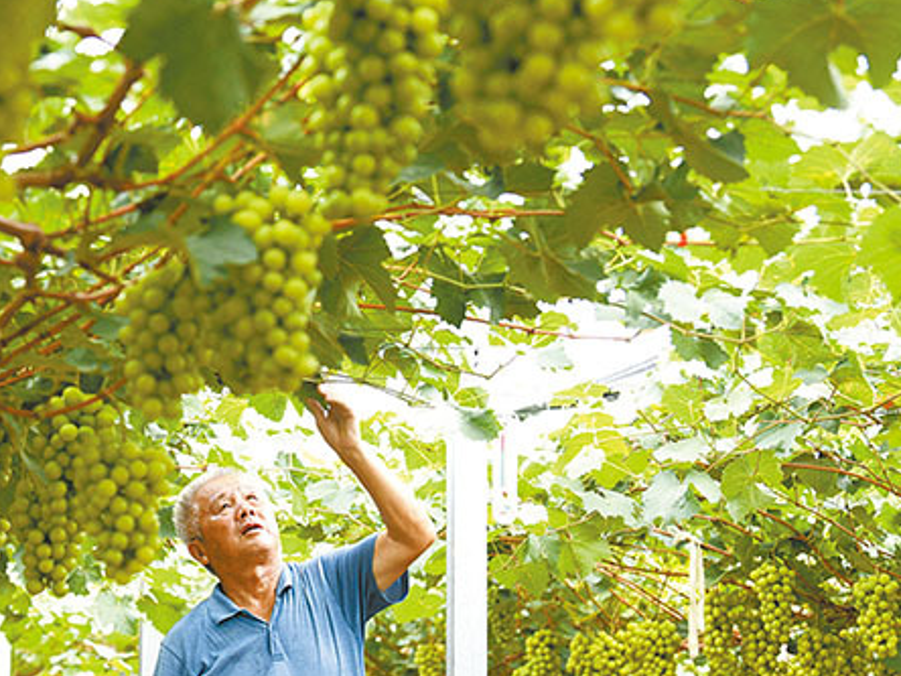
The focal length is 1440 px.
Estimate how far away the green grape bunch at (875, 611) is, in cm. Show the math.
Endpoints: (874, 573), (877, 660)
Real size ≈ 32.5 cm
Size in the image = √((877 − 874)² + (660 − 573)²) = 87 px
Distance = focal length × real size ÷ size in the image = 1440 × 32.5 ÷ 87 = 537.9 cm
